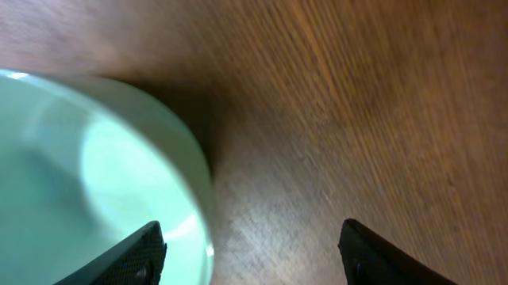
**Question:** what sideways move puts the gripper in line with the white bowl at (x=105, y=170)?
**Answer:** 7.6 cm left.

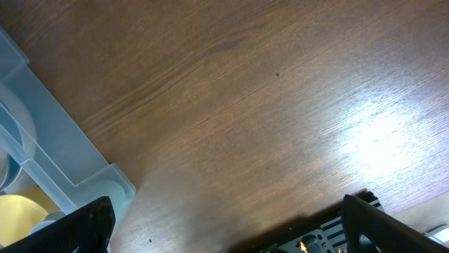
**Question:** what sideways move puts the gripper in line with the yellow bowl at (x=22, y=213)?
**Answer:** 31.8 cm left.

